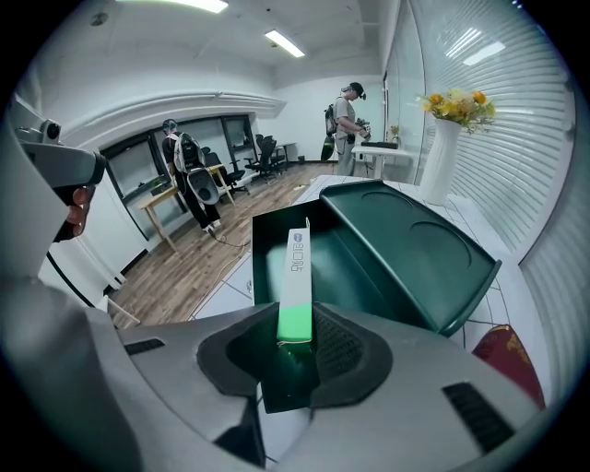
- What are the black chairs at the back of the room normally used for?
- Sitting on at a desk
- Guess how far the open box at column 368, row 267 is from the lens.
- 0.5 ft
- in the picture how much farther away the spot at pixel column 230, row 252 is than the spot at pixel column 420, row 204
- 4.1 ft
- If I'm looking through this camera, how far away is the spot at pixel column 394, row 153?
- 3.7 ft
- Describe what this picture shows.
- A gripper is at a white table with a white and green carton and an open dark green box, near a vase of yellow flowers, while two people wearing backpacks stand at other tables in a room with a wooden floor.
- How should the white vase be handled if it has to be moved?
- Grip it gently and keep it upright so that it doesn't tip over or spill the flowers.
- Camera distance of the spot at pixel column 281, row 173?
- 11.8 ft
